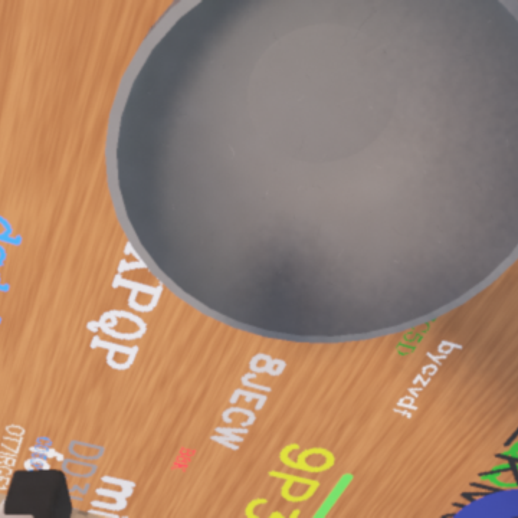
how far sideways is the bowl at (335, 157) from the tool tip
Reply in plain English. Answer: Centering the tool tip on the bowl calls for a sideways translation of 0.015 meters right.
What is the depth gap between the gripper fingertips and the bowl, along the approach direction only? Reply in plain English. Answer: The forward distance from the fingertips along the approach axis to the bowl is 0.150 meters.
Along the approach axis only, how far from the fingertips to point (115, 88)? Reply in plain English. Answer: The forward distance from the fingertips along the approach axis to point (115, 88) is 0.152 meters.
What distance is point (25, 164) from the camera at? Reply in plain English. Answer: The distance from the camera to point (25, 164) is 0.270 meters.
